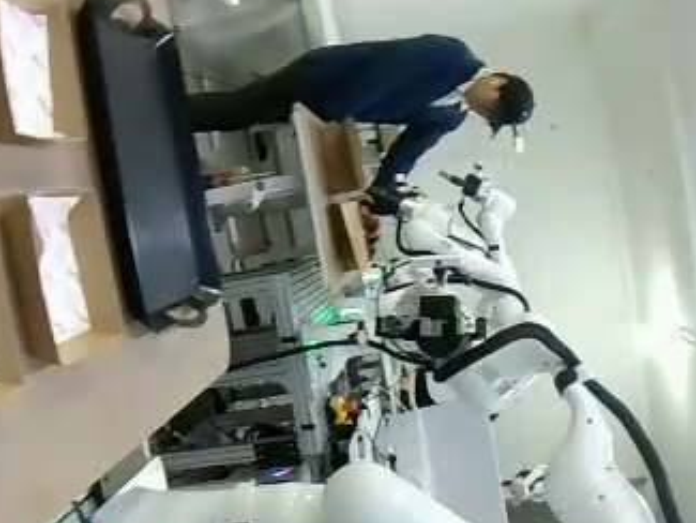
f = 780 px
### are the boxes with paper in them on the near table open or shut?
they're open at the top.

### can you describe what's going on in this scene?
the view is turned sideways and shows a workspace with white robot arms and black cables. a person in a dark blue top and a dark cap stands at another table with cardboard boxes on it. on the near table there's a black tray with handles next to open boxes lined with printed paper.

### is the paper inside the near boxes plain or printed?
printed

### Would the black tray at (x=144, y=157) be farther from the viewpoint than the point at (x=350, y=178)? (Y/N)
N.

